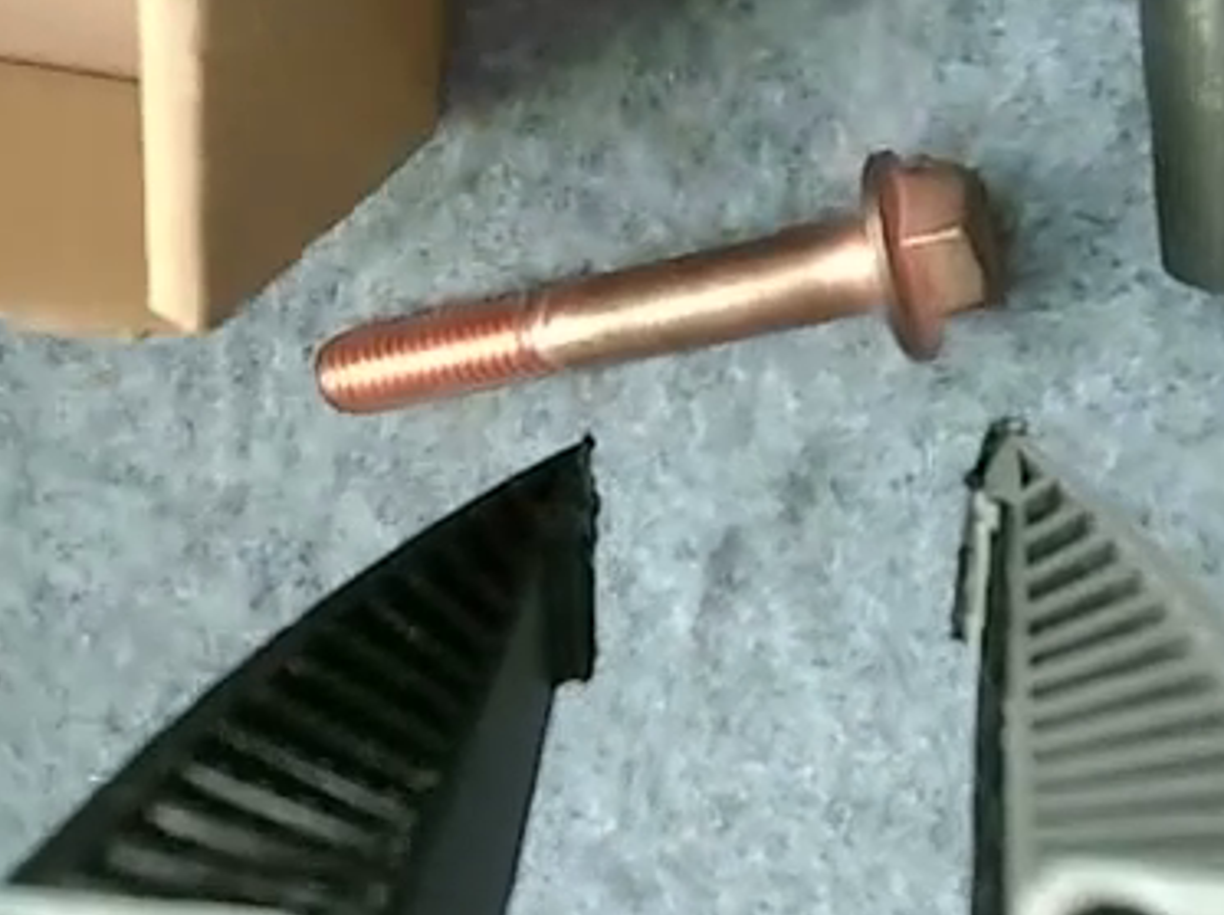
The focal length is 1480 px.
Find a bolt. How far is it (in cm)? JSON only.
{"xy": [638, 303], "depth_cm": 15.3}
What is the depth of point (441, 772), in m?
0.092
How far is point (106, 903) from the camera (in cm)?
7.8
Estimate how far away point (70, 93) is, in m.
0.151
